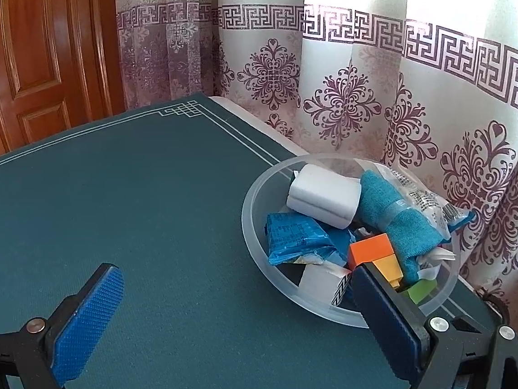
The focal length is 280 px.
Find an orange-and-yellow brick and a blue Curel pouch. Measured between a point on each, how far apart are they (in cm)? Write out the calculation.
Orange-and-yellow brick: at (376, 248), depth: about 18.5 cm
Blue Curel pouch: at (293, 234), depth: about 20.4 cm
Gap across the image: about 6.2 cm
Depth gap = 20.4 - 18.5 = 1.9 cm
Total distance = sqrt(gap across the image^2 + depth gap^2) = sqrt(6.2^2 + 1.9^2) = 6.5 cm
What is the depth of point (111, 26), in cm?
78.4
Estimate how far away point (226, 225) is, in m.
0.286
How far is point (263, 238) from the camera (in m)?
0.236
